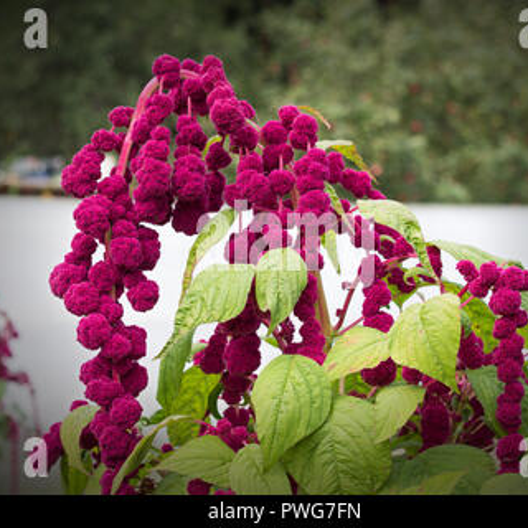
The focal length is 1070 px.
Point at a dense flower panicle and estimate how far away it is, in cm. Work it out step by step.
Location: (185, 207)
Edge pixels: (109, 490), (221, 65)
Apparent span = √((221 - 109)² + (490 - 65)²) = 440 px
Actual span ≈ 35.7 cm
Depth = focal length · actual span / apparent span = 1070 · 35.7 / 440 = 86.8 cm
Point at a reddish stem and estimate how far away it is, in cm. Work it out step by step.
Location: (132, 122)
Edge pixels: (119, 172), (152, 78)
Apparent span = √((152 - 119)² + (172 - 78)²) = 100 px
Actual span ≈ 8.6 cm
Depth = focal length · actual span / apparent span = 1070 · 8.6 / 100 = 92.0 cm
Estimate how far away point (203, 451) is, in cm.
87.9
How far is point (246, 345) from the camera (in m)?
0.870
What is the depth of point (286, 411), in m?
0.826
